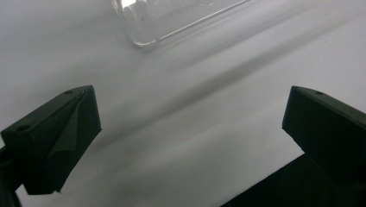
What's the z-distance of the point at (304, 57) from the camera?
The point at (304, 57) sits 13.3 cm from the camera.

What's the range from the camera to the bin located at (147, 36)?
Relative to the camera, the bin located at (147, 36) sits at a depth of 11.1 cm.

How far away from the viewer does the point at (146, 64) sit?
The camera sees the point at (146, 64) at a depth of 11.2 cm.

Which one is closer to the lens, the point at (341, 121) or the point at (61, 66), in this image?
Between the point at (341, 121) and the point at (61, 66), the one that comes first in depth is the point at (341, 121).

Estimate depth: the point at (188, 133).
Along the camera's viewing axis, the point at (188, 133) is 11.9 cm out.

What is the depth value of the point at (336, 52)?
Measured from the camera, the point at (336, 52) is 13.8 cm away.

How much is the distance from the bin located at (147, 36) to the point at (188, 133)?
The straight-line distance between the bin located at (147, 36) and the point at (188, 133) is 6.5 cm.

